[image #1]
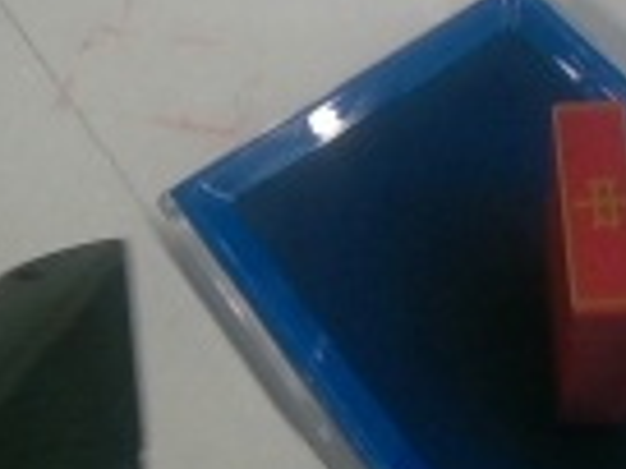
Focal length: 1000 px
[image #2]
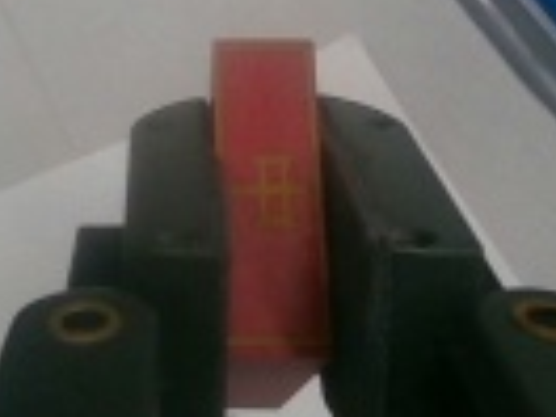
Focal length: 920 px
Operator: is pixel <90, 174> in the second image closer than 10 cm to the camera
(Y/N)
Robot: N
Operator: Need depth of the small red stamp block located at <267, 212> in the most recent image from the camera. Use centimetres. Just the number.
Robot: 9.3
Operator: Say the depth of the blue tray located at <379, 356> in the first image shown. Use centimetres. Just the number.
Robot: 16.7
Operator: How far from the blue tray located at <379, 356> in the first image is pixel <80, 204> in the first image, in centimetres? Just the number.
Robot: 7.9
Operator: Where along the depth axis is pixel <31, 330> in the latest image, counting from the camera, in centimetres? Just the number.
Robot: 7.0
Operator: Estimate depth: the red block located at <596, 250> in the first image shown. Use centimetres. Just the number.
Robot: 12.3
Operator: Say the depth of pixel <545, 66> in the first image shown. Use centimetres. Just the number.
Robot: 19.1
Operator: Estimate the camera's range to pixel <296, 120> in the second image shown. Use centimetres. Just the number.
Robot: 9.7
